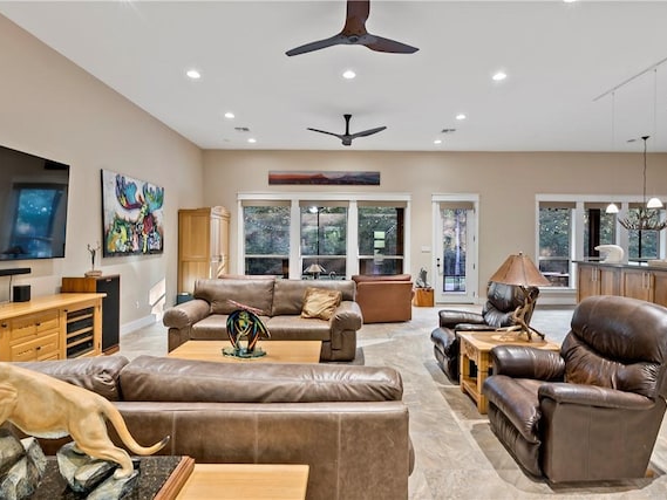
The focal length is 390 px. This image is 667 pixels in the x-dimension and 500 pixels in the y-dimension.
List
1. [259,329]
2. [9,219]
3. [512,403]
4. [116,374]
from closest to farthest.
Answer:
[116,374] < [512,403] < [259,329] < [9,219]

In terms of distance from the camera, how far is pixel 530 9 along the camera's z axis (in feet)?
10.4

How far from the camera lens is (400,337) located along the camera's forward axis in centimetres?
536

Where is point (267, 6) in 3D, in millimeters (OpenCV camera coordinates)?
(-546, -2037, 3254)

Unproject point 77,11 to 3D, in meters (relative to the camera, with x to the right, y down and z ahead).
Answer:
(-2.19, -2.06, 3.41)

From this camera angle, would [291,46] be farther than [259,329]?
Yes

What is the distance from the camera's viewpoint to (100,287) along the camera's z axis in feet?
14.4

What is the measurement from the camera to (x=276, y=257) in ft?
28.1

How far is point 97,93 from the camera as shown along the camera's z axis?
484 centimetres

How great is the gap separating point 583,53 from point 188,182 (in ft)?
21.8

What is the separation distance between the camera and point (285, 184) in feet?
27.5

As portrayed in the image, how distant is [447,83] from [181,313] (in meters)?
4.07

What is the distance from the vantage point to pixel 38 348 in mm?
3332

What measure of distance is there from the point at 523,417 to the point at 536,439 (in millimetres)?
121

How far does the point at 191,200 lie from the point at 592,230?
8.52 meters

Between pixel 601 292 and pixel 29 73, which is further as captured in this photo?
pixel 601 292

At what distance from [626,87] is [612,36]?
5.12 feet

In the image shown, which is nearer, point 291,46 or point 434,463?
point 434,463

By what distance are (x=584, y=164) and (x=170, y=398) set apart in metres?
9.37

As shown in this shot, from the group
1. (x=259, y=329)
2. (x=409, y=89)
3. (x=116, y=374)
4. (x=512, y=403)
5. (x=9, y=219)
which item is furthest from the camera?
(x=409, y=89)

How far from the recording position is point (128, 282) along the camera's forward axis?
5583 mm

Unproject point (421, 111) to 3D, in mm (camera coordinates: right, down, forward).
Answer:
(1329, -2085, 5789)

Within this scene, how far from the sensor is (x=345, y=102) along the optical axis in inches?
216
